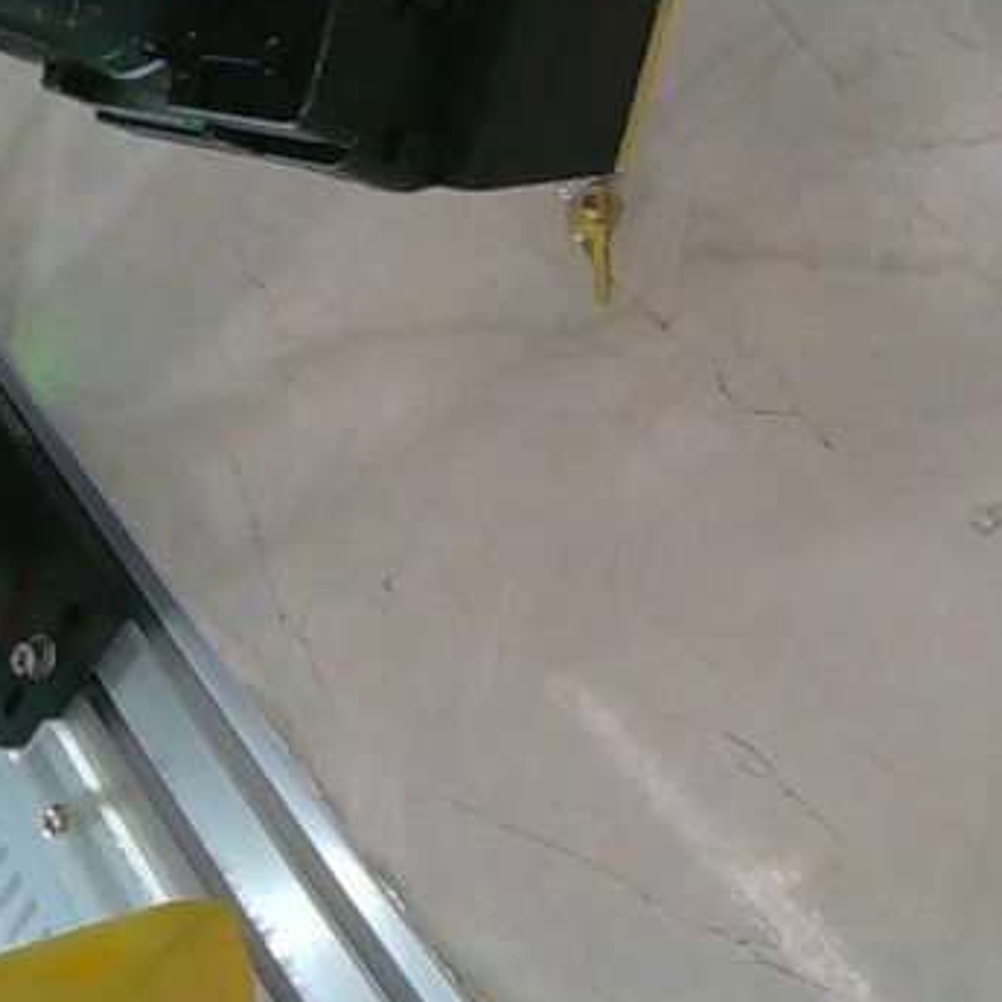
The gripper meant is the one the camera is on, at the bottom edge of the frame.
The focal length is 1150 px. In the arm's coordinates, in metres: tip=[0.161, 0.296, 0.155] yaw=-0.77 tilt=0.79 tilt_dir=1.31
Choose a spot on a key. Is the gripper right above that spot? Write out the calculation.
Key: pixel (595, 208)
Where the gripper would land: (975, 841)
Gap right in the picture ≈ -0.079 m
Gap up in the picture ≈ 0.149 m
Picture right, in the arm's axes = (cos(yaw), sin(yaw)) = (cos(-0.77), sin(-0.77)) = (0.718, -0.696)
Picture up, in the arm's axes = (-sin(yaw), cos(yaw)) = (0.696, 0.718)
Move = gap right × picture right + gap up × picture up = -0.079 × (0.718, -0.696) + 0.149 × (0.696, 0.718) = (0.047, 0.162) m
Goal = tip + move = (0.161, 0.296) + (0.047, 0.162) = (0.208, 0.458) m
Length of the move = √(0.047² + 0.162²) = 0.169 m
Lined up (within 0.02 m)? 0.169 ≥ 0.02, so no
